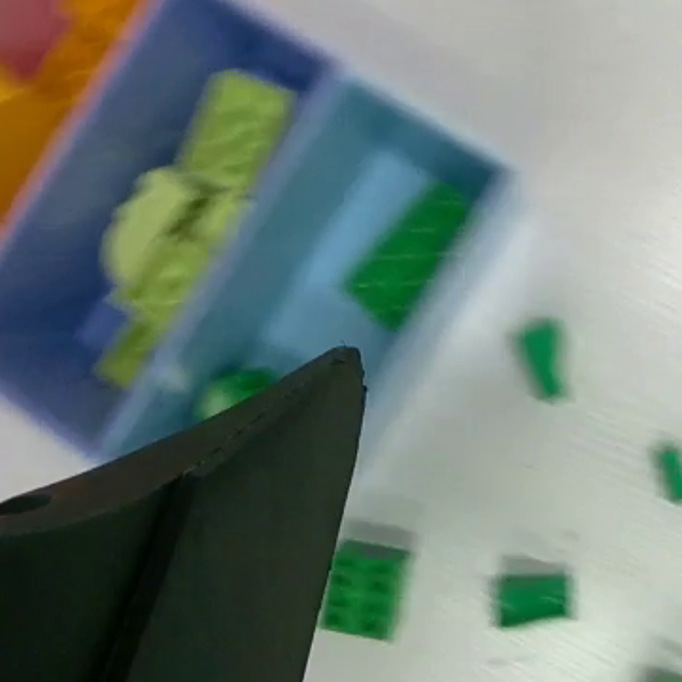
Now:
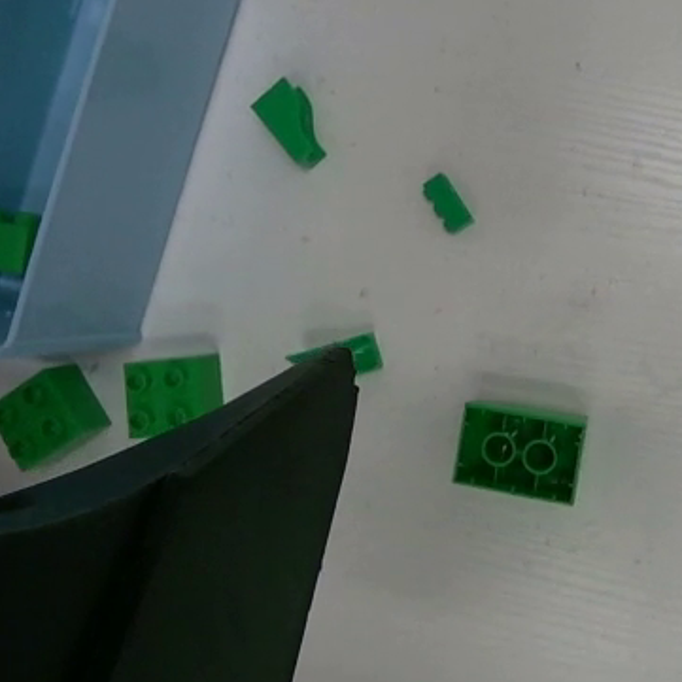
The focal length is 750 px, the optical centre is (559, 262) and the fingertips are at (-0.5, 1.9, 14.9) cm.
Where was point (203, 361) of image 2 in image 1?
[397, 555]
